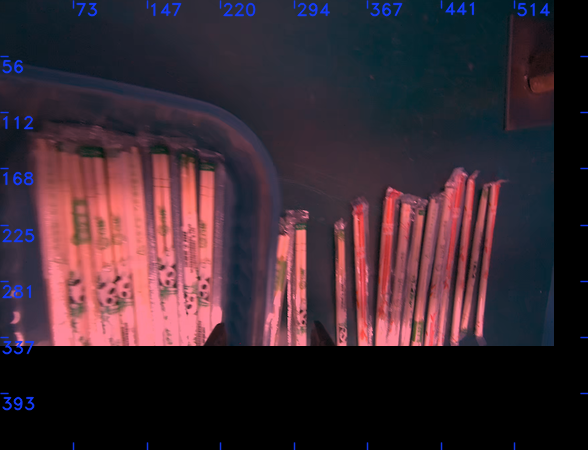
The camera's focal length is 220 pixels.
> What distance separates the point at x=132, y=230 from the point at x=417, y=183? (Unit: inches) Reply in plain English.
Straight-line distance, the point at x=132, y=230 to the point at x=417, y=183: 11.7 inches.
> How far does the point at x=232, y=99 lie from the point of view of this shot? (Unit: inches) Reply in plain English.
The range from the camera to the point at x=232, y=99 is 7.2 inches.
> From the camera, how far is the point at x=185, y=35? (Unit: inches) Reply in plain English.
The point at x=185, y=35 has a depth from the camera of 6.6 inches.
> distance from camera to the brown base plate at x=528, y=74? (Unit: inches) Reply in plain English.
By my estimate, the brown base plate at x=528, y=74 is 13.8 inches from the camera.
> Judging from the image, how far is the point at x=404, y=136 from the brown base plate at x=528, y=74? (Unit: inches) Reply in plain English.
As the crow flies, the point at x=404, y=136 to the brown base plate at x=528, y=74 is 10.2 inches.
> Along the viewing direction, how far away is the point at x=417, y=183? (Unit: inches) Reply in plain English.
The point at x=417, y=183 sits 10.8 inches from the camera.
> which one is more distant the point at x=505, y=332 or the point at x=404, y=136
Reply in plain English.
Given the point at x=505, y=332 and the point at x=404, y=136, the farther one from the lens is the point at x=505, y=332.
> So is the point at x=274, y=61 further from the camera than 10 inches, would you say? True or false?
False.
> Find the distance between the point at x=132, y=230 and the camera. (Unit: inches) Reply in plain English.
From the viewpoint of this photo, the point at x=132, y=230 is 6.1 inches away.
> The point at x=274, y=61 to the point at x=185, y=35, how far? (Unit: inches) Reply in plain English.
Going straight from the point at x=274, y=61 to the point at x=185, y=35 covers 2.8 inches.
